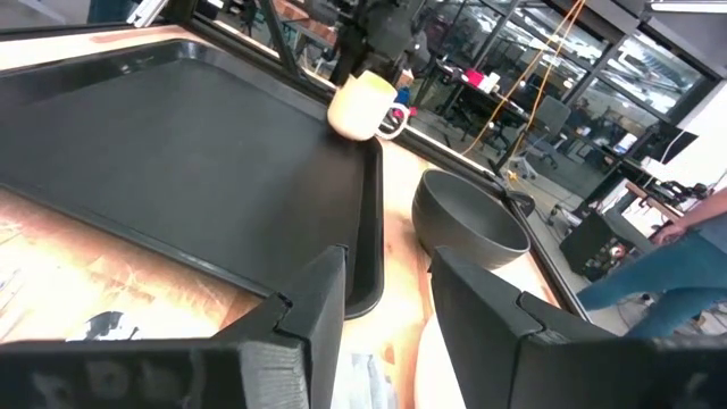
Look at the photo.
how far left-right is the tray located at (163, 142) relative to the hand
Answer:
Just about 21.0 centimetres to the left.
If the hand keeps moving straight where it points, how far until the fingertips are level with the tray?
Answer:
The tray is 27.2 centimetres ahead.
